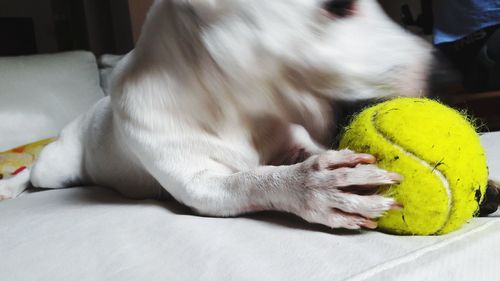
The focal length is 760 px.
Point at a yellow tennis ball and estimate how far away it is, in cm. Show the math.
Location: (423, 163)
Edges: (381, 103), (465, 222)
Apparent span = √((465 - 381)² + (222 - 103)²) = 146 px
Real span ≈ 6.7 cm
Distance = focal length · real span / apparent span = 760 · 6.7 / 146 = 34.9 cm
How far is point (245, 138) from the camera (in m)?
0.45
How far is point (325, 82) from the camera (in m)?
0.42
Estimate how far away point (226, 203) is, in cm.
39.7
